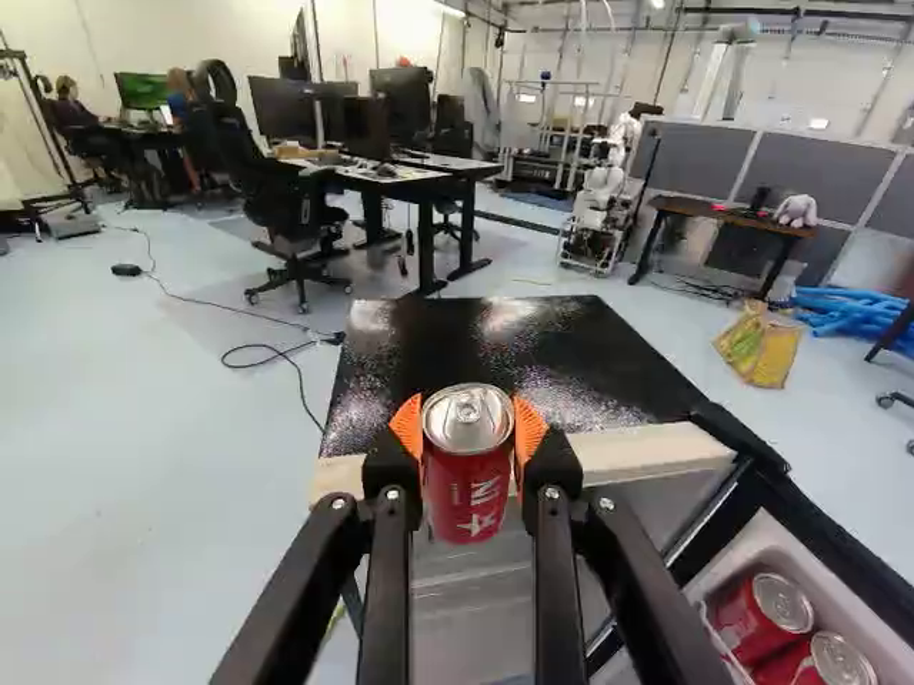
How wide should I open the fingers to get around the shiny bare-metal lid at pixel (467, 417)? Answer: 4.7 centimeters
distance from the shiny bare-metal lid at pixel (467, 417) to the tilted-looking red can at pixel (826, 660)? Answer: 40.0 centimeters
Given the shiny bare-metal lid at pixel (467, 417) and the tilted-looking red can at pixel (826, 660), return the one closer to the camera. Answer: the shiny bare-metal lid
